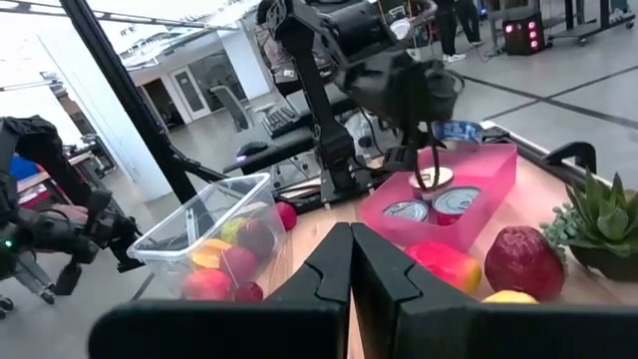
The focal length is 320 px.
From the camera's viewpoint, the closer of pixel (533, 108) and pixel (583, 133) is pixel (583, 133).
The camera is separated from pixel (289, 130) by 129cm.
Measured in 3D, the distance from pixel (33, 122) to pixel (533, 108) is 340cm.
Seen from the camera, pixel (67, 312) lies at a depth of 253cm.
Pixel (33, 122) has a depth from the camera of 69cm.
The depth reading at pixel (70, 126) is 410cm.
